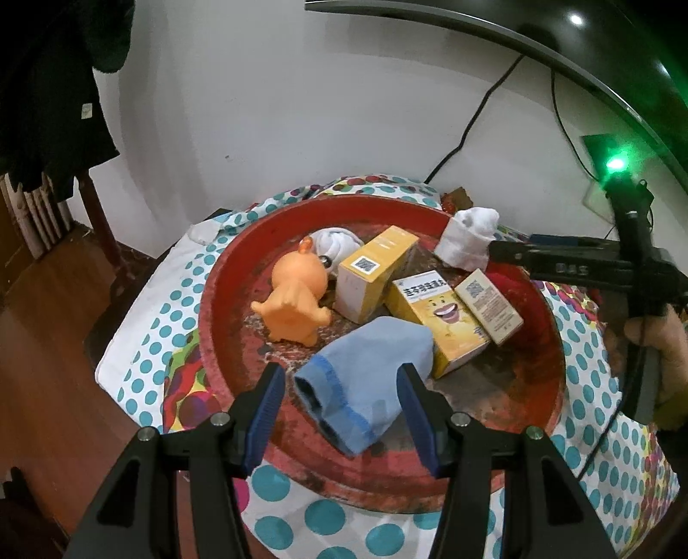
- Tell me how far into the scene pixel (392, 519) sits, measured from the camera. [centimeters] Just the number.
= 11.9
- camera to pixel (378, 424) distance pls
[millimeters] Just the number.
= 144
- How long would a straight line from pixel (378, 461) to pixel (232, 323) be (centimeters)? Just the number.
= 15.4
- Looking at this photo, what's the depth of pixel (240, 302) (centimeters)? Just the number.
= 22.2
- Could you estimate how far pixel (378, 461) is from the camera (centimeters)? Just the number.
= 14.6
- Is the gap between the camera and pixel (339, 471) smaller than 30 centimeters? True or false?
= true
